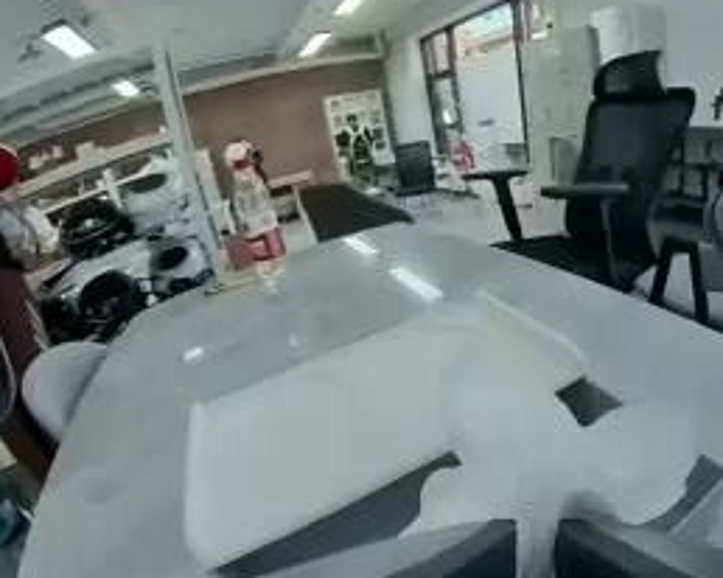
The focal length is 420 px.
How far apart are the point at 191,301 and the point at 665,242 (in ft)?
3.509

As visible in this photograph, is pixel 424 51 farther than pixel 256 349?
Yes

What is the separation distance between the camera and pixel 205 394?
0.513 metres

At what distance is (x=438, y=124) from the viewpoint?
5313 millimetres

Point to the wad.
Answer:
(575, 447)

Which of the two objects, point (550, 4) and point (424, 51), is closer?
point (550, 4)

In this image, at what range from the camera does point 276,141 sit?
573.9 centimetres

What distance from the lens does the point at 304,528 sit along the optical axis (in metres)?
0.218

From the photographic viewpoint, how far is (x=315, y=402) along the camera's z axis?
0.958ft

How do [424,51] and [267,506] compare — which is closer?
[267,506]

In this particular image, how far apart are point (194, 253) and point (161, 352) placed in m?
1.622

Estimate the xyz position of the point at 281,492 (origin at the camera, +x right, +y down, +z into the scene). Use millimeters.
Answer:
(-48, 107, 225)

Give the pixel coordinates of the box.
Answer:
(295, 441)

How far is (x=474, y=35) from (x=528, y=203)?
90.62 inches

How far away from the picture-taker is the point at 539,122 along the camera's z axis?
11.581 feet

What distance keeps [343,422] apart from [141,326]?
0.711 meters

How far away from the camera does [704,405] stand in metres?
0.243

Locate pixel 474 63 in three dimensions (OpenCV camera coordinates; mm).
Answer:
(1166, -2689, 4595)

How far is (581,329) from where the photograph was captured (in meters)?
0.396
